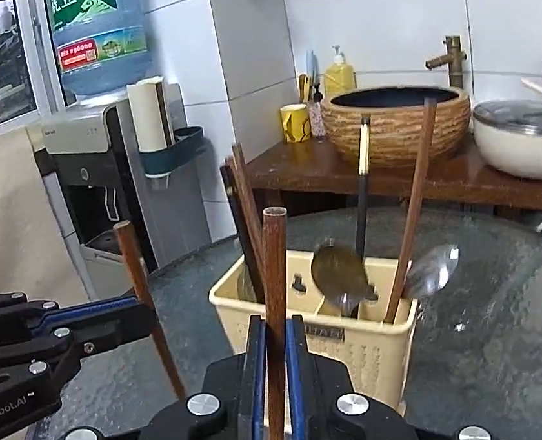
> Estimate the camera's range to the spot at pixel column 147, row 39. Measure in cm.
103.3 cm.
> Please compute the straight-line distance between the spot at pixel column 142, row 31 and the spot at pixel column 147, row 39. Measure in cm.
7.9 cm.
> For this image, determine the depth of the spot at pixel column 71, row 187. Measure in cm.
106.2 cm.
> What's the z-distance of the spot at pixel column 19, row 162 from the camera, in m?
0.971 m.
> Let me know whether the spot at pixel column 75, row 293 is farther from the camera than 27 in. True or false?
True.
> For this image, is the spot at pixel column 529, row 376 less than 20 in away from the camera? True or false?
True.
